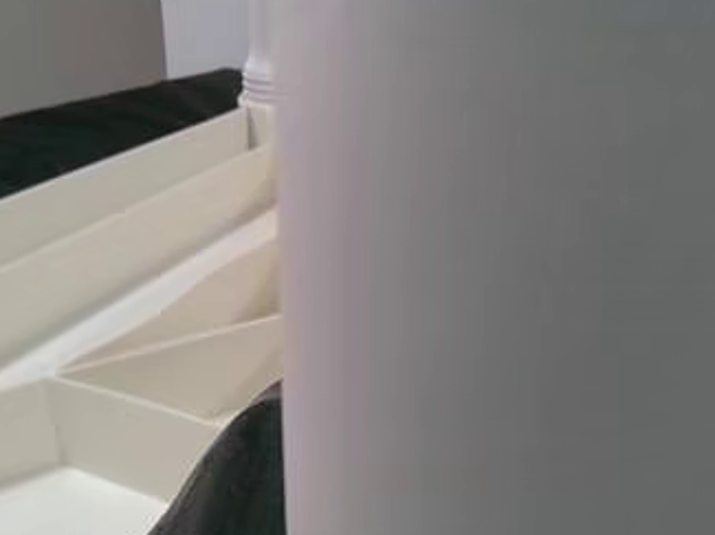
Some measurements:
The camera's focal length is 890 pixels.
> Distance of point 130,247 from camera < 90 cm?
yes
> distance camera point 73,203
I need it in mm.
436 mm
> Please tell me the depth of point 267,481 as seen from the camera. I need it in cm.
6.9 cm
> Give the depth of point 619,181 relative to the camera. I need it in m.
0.046 m
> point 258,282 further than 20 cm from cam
yes
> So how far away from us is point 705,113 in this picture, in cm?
4.4 cm
